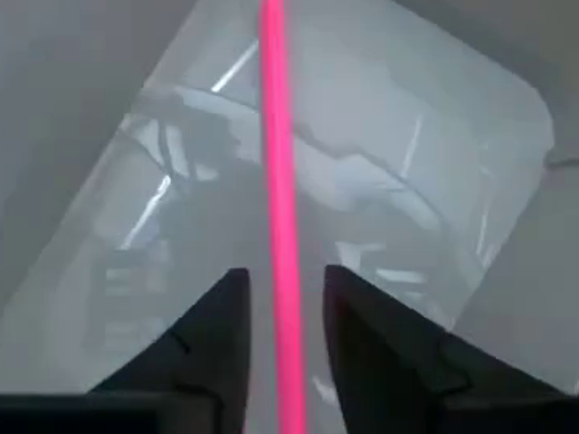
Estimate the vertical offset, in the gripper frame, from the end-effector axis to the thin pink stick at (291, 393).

50 mm down

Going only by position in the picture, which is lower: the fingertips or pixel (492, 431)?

pixel (492, 431)

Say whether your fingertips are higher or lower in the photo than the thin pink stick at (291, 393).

higher

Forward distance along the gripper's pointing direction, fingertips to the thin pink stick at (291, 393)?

approximately 25 mm

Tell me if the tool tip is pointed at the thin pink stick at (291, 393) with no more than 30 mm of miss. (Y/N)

N

